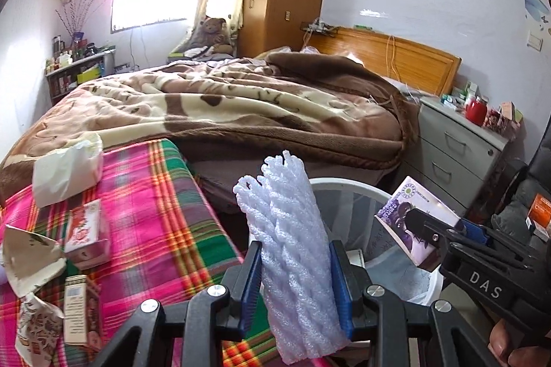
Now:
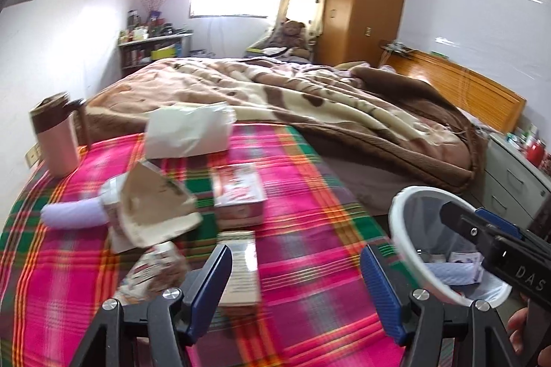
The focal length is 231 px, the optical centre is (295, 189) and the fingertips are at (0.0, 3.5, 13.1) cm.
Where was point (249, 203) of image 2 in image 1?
[86, 245]
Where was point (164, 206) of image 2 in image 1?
[35, 258]
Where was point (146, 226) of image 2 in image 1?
[24, 278]
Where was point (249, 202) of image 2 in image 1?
[86, 245]
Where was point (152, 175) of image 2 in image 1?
[20, 234]
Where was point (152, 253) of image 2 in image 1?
[24, 302]
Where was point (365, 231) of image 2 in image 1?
[211, 254]
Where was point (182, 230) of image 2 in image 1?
[48, 277]
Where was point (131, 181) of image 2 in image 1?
[7, 242]
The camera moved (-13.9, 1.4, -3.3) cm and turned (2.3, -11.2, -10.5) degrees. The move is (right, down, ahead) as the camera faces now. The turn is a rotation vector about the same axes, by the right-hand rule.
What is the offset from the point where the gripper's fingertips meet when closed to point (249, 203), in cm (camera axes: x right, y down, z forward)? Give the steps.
Same point in image 1: (86, 245)
Lens distortion: too large to triangulate
Depth ≈ 22.3 cm
Right of the camera = (x - centre x) · depth / focal length = (249 - 295) · 22.3 / 231 = -4.4 cm
Down from the camera = (y - centre y) · depth / focal length = (203 - 189) · 22.3 / 231 = 1.4 cm
Offset = (right, down, depth) - fingertips = (-4.4, 1.4, 22.3) - (0.0, 3.5, 13.1) = (-4.4, -2.1, 9.2) cm
Between the fingers? no
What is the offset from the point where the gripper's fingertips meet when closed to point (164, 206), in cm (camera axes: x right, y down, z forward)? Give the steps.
Same point in image 1: (35, 258)
Lens distortion: too large to triangulate
Depth ≈ 19.9 cm
Right of the camera ≈ -12.8 cm
Down from the camera ≈ 1.7 cm
Offset = (right, down, depth) - fingertips = (-12.8, 1.7, 19.9) - (0.0, 3.5, 13.1) = (-12.8, -1.8, 6.8) cm
Between the fingers? no
